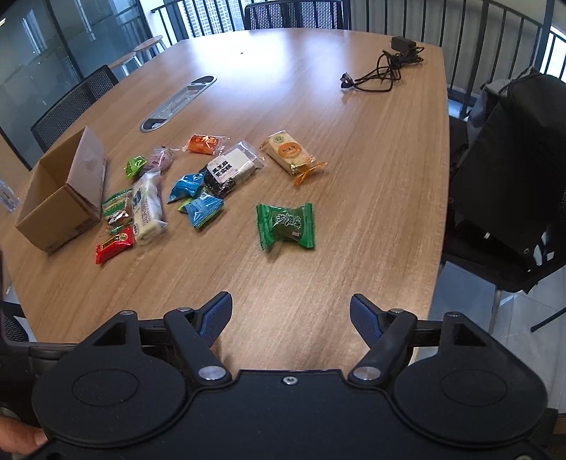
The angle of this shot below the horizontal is 56 degrees.
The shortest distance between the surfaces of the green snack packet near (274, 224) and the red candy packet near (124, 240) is 7.3 inches.
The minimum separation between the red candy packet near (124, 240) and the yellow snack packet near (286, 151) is 8.9 inches.
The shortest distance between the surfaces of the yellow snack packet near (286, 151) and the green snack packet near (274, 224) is 1.7 inches.
